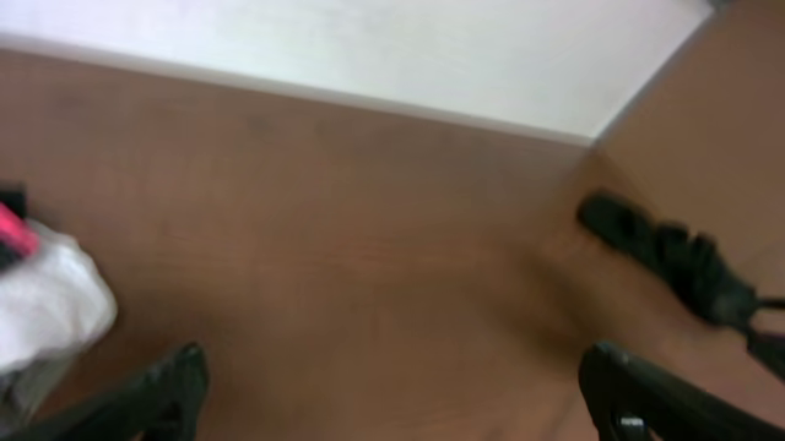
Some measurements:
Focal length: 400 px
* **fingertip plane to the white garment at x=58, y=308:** 0.113 m.
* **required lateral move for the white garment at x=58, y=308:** Left.
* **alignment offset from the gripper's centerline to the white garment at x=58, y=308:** 0.196 m to the left; 0.075 m down.
